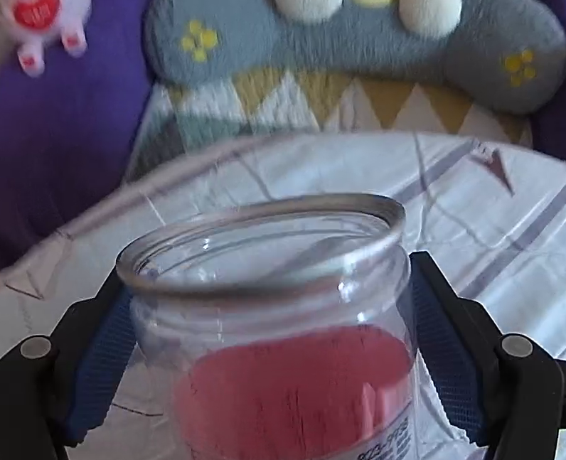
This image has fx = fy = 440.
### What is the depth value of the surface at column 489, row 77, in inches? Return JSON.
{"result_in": 22.7}

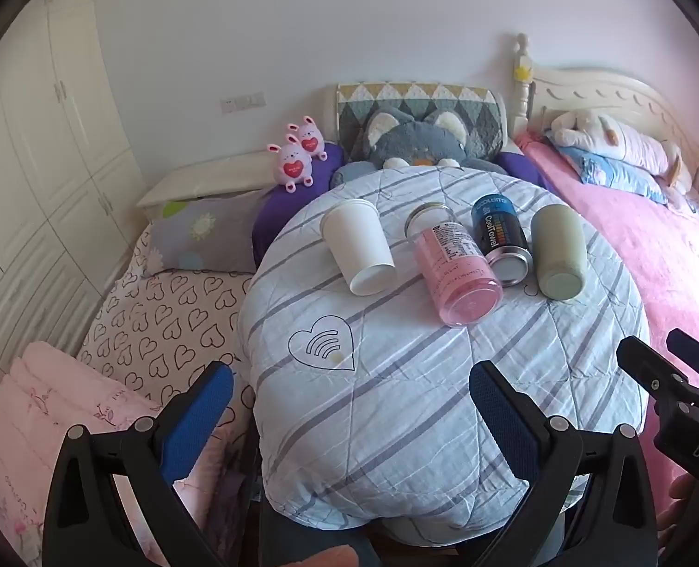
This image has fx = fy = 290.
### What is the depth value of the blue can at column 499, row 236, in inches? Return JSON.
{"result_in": 11.1}

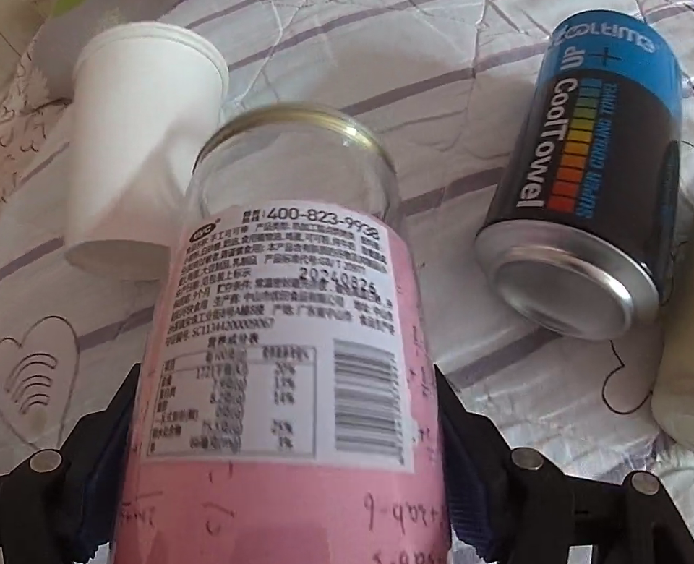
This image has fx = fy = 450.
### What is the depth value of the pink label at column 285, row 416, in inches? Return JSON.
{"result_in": 2.7}

